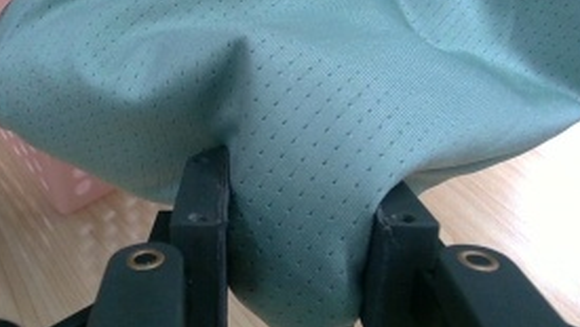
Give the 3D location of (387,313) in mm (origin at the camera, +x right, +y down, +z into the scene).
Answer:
(16, 25, 79)

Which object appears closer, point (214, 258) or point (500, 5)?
point (214, 258)

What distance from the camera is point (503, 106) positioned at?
101mm

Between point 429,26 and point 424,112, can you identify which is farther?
point 429,26

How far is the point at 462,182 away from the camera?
13.56 inches

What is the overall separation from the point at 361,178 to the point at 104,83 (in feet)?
0.178

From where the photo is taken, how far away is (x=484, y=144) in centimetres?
9.8

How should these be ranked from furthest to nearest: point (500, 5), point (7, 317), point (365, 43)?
point (7, 317), point (500, 5), point (365, 43)

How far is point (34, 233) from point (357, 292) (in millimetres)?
216

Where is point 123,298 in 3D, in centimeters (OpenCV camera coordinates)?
(-2.2, 1.8, 5.8)

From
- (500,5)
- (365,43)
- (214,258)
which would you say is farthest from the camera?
(500,5)

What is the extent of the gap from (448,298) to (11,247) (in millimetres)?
235

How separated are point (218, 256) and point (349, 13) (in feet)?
0.203

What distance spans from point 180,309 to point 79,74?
0.188 feet

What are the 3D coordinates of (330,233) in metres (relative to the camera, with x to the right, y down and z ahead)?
(0.007, 0.012, 0.081)

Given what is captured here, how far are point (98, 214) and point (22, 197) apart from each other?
44 millimetres

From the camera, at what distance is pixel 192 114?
0.300ft

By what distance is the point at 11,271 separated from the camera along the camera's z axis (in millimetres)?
221

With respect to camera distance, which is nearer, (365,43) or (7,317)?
(365,43)

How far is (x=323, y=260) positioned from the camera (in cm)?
8.1

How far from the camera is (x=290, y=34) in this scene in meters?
0.088

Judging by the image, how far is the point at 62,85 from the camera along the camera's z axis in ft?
0.300

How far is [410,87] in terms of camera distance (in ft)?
0.297
